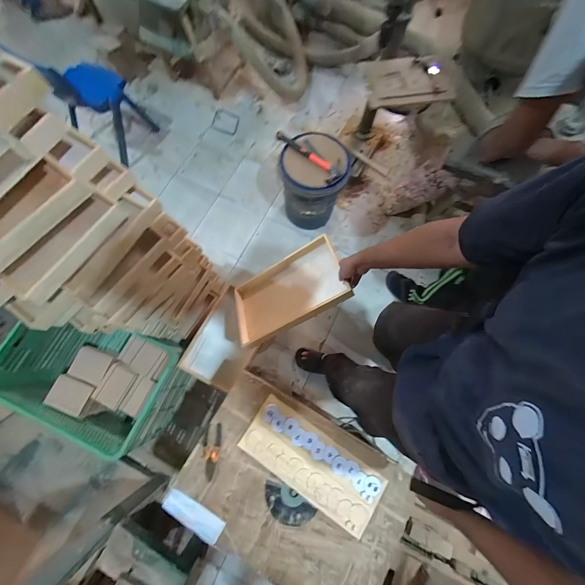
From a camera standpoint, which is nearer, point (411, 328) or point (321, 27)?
point (411, 328)

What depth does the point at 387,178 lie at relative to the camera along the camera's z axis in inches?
60.23

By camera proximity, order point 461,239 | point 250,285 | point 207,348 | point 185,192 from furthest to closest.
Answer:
point 185,192
point 207,348
point 250,285
point 461,239

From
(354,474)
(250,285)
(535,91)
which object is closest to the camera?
(535,91)

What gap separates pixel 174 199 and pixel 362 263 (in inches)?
54.76

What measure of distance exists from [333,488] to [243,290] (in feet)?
2.17

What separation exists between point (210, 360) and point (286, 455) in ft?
1.59

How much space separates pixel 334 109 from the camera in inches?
68.28

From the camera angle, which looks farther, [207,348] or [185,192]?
[185,192]

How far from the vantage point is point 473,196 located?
1.14m

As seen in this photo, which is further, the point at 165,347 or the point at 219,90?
the point at 219,90

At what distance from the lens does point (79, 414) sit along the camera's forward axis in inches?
39.06

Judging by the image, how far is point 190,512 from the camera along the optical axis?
702 millimetres

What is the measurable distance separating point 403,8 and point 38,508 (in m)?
2.20

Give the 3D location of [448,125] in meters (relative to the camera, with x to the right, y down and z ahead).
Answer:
(0.933, -1.000, 1.574)

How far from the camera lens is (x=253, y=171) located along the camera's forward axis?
146.5 cm

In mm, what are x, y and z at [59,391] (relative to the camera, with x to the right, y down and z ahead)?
(-898, 381, 1017)

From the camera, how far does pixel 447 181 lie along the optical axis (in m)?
1.21

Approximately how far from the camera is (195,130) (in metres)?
1.63

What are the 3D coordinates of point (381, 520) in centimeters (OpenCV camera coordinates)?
(23.8, 60.9, 70.4)

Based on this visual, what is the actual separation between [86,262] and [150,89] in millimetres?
1665

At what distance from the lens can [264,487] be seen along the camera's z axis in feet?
2.38

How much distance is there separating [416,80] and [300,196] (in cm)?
66.8
